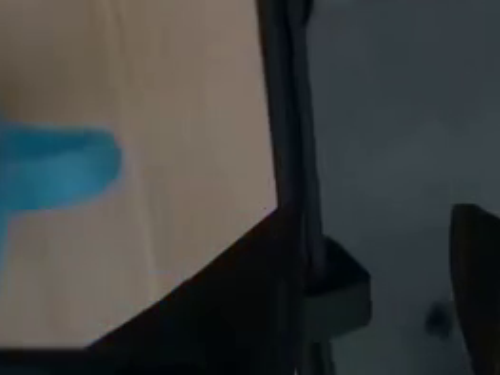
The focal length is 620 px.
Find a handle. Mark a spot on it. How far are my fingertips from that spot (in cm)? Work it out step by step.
Where the fingertips would meet: at (388, 239), depth ≈ 11.0 cm
Handle: at (57, 164), depth ≈ 16.6 cm
Forward = object depth - fingertip depth = 16.6 - 11.0 = 5.6 cm
Right of the fingertips ≈ -8.4 cm
Down from the fingertips ≈ -1.0 cm
Distance = sqrt(forward^2 + right^2 + down^2) = sqrt(5.6^2 + (-8.4)^2 + (-1.0)^2) = 10.1 cm
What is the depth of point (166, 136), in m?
0.260
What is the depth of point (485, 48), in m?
1.288
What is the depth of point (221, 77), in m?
0.264
